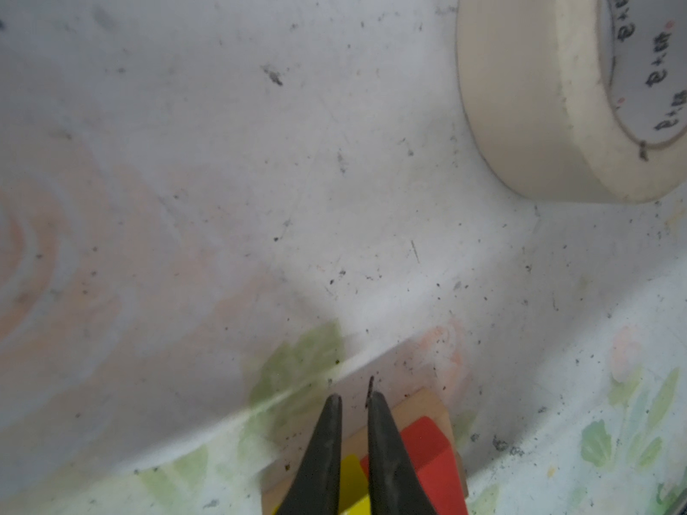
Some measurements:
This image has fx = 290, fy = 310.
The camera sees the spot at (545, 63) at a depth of 7.7 cm.
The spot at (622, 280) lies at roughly 17.0 cm from the camera.
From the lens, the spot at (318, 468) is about 6.7 cm away.
